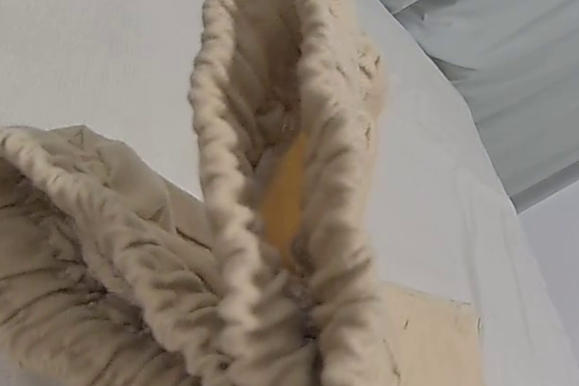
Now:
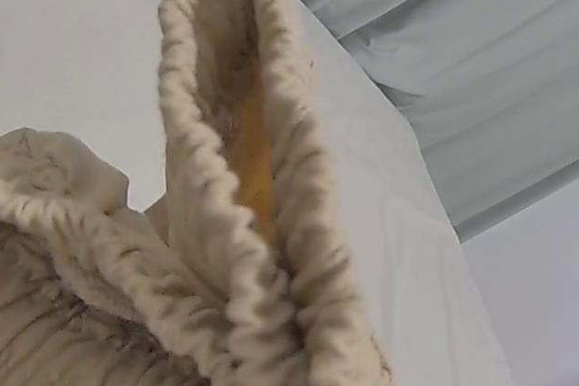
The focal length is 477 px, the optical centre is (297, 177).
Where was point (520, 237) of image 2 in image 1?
[572, 210]
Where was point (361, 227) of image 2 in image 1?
[436, 199]
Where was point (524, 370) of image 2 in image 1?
[576, 343]
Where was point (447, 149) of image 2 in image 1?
[500, 122]
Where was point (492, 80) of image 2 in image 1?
[545, 52]
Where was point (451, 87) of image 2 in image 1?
[505, 60]
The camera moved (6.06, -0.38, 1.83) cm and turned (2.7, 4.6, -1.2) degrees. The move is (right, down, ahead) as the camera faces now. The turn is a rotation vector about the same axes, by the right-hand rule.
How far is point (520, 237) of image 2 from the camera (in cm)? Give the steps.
Match in image 1: (572, 210)
Lens distortion: too large to triangulate
Estimated depth ≈ 200.7 cm
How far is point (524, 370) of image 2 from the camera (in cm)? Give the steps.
Match in image 1: (576, 343)
Lens distortion: too large to triangulate
Estimated depth ≈ 179.3 cm
